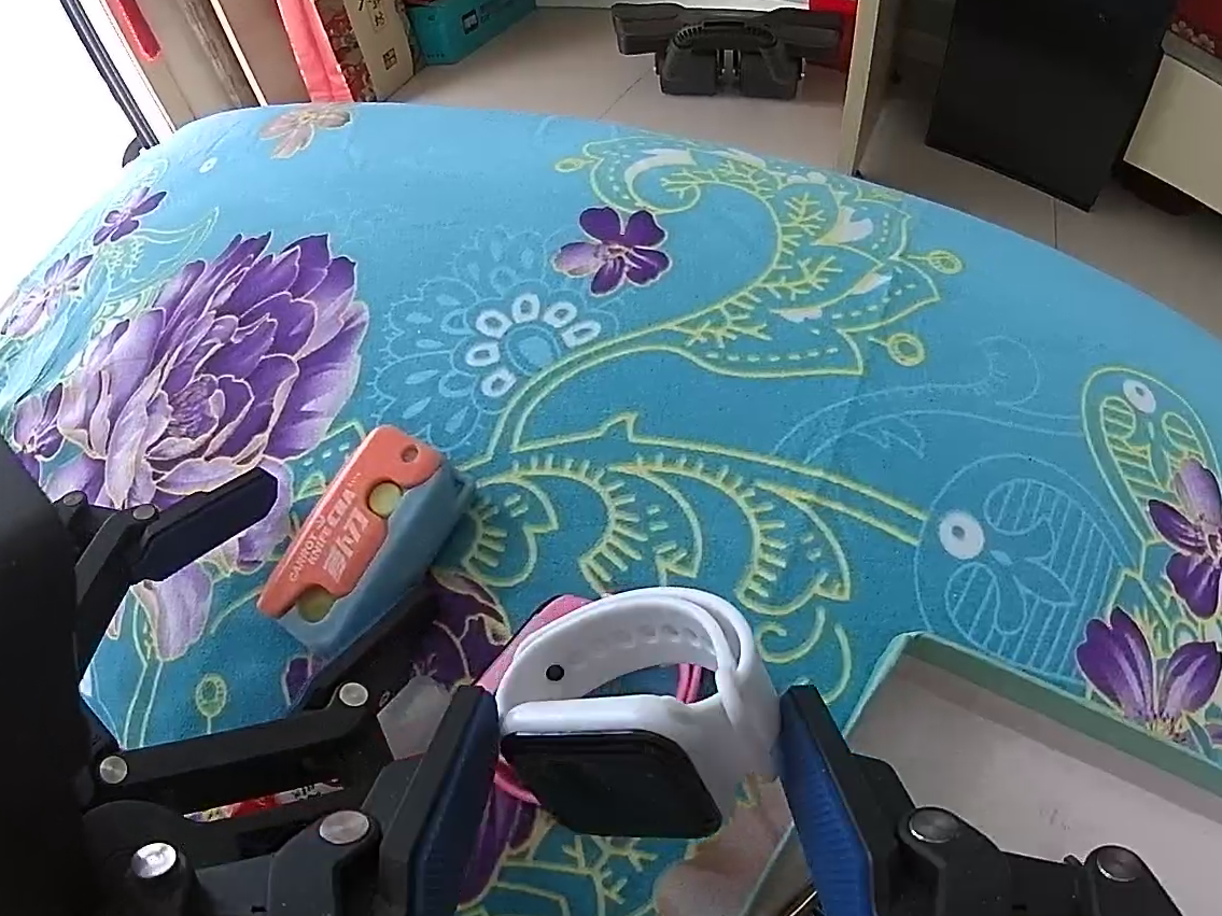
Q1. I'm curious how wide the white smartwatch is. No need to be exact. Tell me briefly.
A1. To fit around the white smartwatch, the fingers should spread 48 millimetres.

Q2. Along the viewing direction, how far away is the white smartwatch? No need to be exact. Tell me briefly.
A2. The white smartwatch has a depth from the camera of 101 millimetres.

